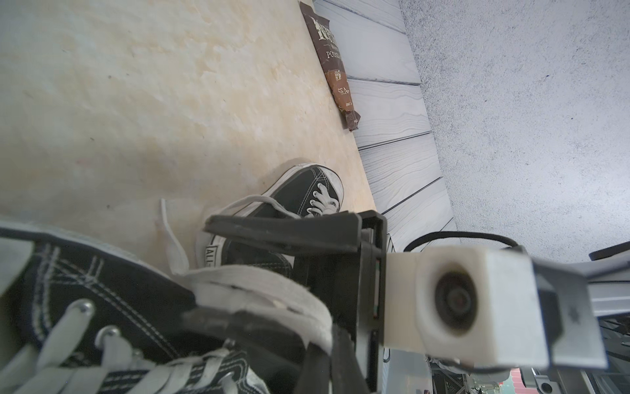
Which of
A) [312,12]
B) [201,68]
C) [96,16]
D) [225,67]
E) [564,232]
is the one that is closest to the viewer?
[96,16]

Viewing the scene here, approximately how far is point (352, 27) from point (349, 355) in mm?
774

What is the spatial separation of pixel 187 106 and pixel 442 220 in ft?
2.34

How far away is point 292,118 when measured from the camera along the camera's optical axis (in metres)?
0.35

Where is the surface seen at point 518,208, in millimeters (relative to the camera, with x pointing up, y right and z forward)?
(0, 548, 616)

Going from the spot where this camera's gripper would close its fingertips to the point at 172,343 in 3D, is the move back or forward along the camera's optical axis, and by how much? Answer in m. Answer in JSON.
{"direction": "forward", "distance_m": 0.020}

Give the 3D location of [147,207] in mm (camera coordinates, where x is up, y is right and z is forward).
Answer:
(0, -116, 145)

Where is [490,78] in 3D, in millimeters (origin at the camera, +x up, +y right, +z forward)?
(309, 428, 562)

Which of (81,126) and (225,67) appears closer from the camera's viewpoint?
(81,126)

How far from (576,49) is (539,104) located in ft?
0.38

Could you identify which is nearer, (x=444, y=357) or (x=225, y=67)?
(x=444, y=357)

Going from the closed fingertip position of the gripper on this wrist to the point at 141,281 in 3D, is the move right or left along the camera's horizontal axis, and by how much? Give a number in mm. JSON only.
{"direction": "left", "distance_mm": 91}

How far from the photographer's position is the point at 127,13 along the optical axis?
0.16 metres

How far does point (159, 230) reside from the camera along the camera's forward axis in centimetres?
14.8

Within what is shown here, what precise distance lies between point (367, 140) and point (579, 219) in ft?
1.93

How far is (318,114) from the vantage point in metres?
0.45

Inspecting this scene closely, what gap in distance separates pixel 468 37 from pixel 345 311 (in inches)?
28.78

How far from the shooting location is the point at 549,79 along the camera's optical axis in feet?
1.72

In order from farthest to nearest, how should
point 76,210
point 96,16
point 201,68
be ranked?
point 201,68
point 96,16
point 76,210

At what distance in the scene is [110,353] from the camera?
9.3 cm

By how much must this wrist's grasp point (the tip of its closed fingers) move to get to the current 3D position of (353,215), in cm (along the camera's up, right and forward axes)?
(4.7, 1.6, 1.6)

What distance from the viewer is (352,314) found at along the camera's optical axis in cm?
10.5

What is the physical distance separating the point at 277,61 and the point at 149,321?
1.183ft

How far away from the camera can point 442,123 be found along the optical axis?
2.046 ft

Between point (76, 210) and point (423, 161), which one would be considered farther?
point (423, 161)

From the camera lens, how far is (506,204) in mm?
622

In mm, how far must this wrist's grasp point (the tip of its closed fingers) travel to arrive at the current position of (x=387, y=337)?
46
